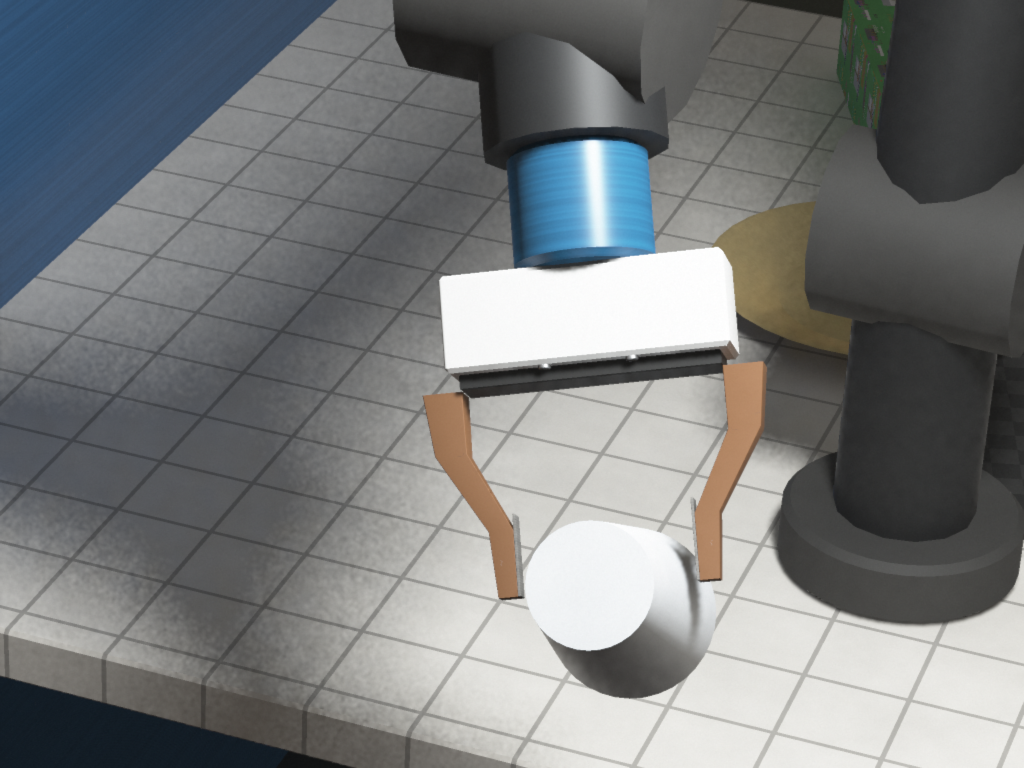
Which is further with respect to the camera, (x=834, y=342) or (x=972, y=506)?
(x=834, y=342)

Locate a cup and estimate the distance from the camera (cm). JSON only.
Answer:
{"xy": [621, 607], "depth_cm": 122.4}

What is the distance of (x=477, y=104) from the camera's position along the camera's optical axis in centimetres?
221.9

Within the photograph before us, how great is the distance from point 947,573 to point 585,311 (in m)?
0.460

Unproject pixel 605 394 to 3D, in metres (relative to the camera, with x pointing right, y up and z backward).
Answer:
(0.053, -0.006, -1.890)

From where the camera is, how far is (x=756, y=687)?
5.396 ft

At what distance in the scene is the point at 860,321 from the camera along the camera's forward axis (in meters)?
1.667

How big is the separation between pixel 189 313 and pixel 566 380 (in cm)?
69.5

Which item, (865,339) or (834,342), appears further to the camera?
(834,342)

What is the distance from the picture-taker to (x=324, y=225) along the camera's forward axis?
2.056 m

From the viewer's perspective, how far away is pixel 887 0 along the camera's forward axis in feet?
7.401

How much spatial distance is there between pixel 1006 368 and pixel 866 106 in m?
0.294

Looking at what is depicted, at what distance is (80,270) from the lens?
199.0 centimetres

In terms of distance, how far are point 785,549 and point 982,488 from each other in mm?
111

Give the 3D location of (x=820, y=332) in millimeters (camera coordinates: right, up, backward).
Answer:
(180, 30, -1956)

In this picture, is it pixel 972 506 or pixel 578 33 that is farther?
pixel 972 506

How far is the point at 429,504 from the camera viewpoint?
1.779 metres

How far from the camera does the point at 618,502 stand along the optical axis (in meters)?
1.790
